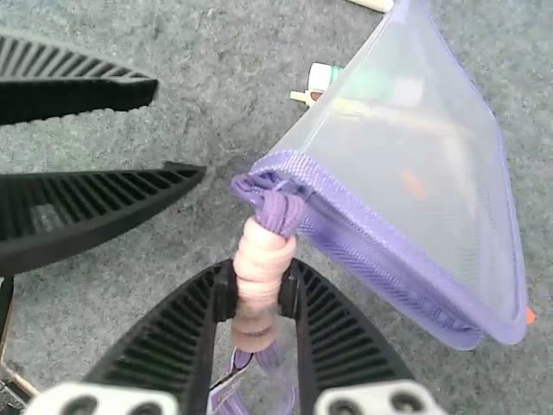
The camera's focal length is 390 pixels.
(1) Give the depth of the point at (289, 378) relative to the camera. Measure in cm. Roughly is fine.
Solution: 26 centimetres
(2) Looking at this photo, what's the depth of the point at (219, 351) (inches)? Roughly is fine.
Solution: 10 inches
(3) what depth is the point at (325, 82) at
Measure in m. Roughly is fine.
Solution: 0.28 metres
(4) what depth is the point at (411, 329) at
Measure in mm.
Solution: 267 millimetres
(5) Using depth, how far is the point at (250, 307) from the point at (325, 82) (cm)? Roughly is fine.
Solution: 21 centimetres
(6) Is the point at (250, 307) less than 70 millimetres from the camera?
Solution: no
